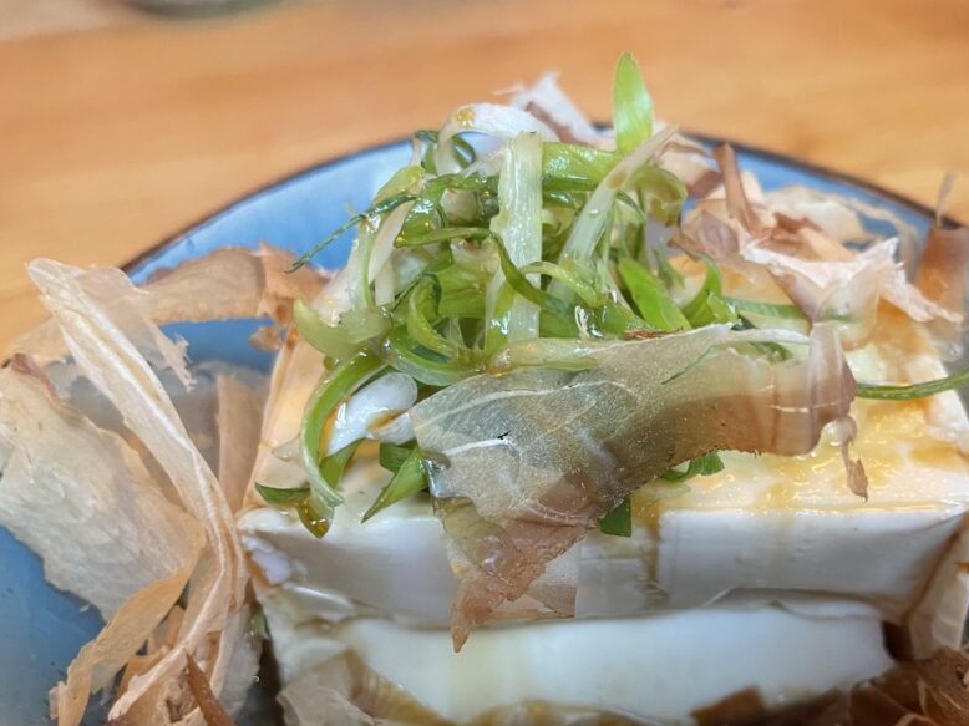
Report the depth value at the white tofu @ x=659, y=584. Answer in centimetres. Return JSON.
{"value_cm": 16.9}
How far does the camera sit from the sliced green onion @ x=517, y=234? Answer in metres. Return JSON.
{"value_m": 0.158}
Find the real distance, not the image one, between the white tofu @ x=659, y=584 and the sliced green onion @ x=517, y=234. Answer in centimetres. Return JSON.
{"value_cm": 4.4}
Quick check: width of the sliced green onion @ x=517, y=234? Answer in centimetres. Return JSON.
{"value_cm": 0.5}
